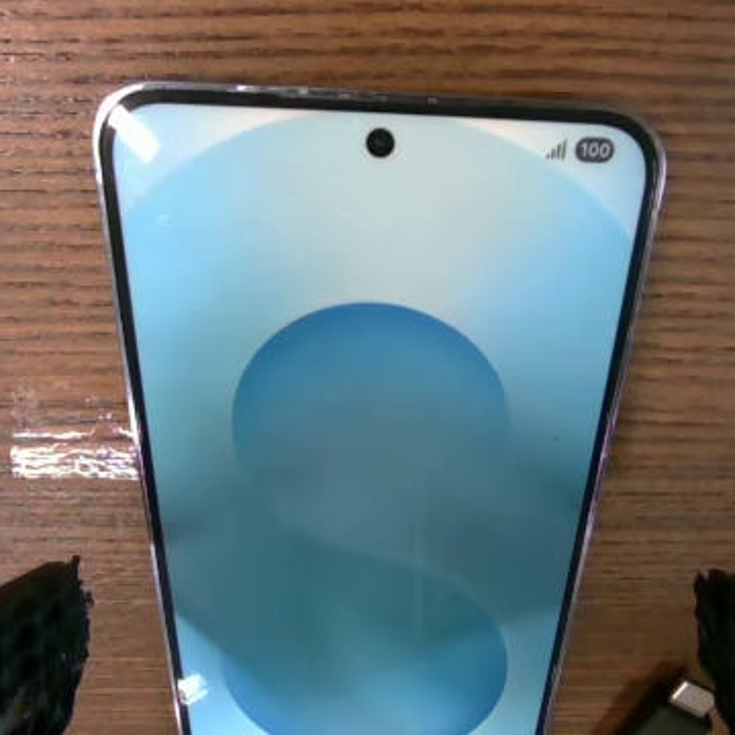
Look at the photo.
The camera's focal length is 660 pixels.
> After a 0.03 m push forward along its pointing axis, is the end effector still shy of the phone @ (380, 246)?
[a] No [b] Yes
a
> Work out how much the end effector should move sideways and vertically to point at the phone.
[a] 0.00 m to the left and 0.05 m down [b] 0.00 m to the left and 0.05 m up
b
